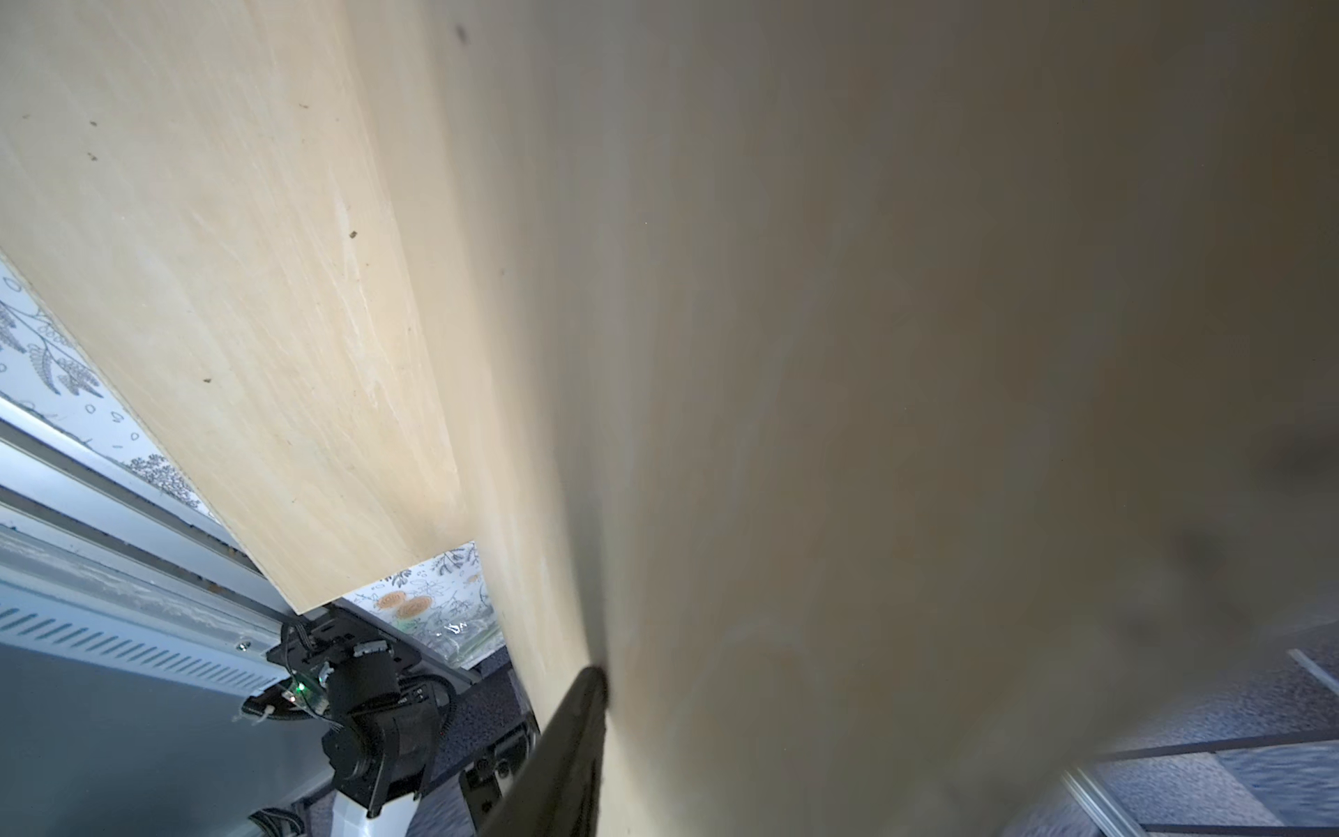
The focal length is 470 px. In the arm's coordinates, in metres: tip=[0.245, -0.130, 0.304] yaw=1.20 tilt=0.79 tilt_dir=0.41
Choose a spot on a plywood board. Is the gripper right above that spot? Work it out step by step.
Plywood board: at (197, 219)
Where the gripper would land: (331, 98)
Offset right in the picture ≈ -0.077 m
Offset up in the picture ≈ -0.029 m
Picture right, in the arm's axes = (cos(yaw), sin(yaw)) = (cos(1.20), sin(1.20)) = (0.362, 0.932)
Picture up, in the arm's axes = (-sin(yaw), cos(yaw)) = (-0.932, 0.362)
Move = offset right × picture right + offset up × picture up = -0.077 × (0.362, 0.932) + (-0.029) × (-0.932, 0.362) = (-0.001, -0.082) m
New position = tip + move = (0.245, -0.130) + (-0.001, -0.082) = (0.244, -0.212) m
Distance to move = √((-0.001)² + (-0.082)²) = 0.082 m
Lined up (within 0.02 m)? 0.082 ≥ 0.02, so no
